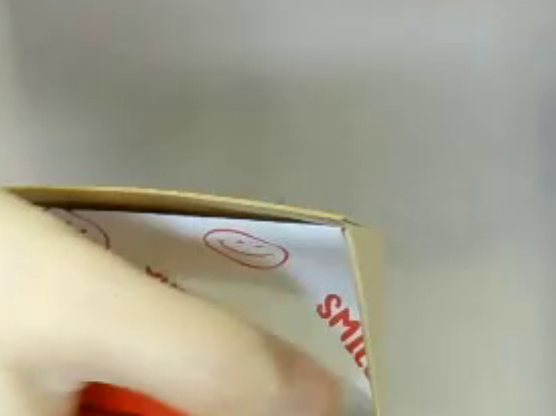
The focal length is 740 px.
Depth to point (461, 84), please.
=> 29.0 centimetres
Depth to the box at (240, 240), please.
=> 14.6 centimetres
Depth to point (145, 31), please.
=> 30.3 centimetres
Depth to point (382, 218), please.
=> 30.3 centimetres
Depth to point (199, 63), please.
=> 30.3 centimetres
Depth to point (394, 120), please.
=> 29.6 centimetres
